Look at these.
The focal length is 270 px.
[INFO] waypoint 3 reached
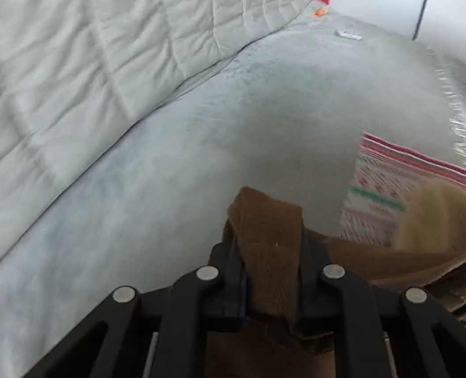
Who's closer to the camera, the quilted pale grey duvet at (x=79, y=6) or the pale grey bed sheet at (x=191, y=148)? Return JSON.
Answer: {"answer": "quilted pale grey duvet"}
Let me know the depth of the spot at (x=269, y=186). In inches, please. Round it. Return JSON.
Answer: {"answer_in": 15}
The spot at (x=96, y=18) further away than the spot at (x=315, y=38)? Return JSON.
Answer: {"answer": false}
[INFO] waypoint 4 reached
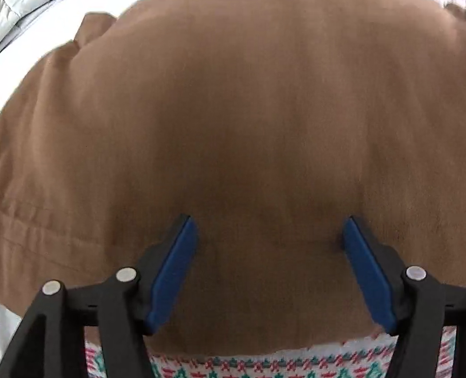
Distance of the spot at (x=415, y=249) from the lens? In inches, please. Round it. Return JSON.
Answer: {"answer_in": 4}
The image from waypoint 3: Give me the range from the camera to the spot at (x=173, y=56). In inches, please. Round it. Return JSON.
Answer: {"answer_in": 17}
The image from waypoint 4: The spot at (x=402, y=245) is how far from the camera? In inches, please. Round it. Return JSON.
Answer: {"answer_in": 4}
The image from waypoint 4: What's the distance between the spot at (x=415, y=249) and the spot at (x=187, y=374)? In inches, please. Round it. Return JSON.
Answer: {"answer_in": 6}
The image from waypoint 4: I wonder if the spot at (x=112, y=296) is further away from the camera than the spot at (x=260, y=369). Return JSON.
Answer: {"answer": false}
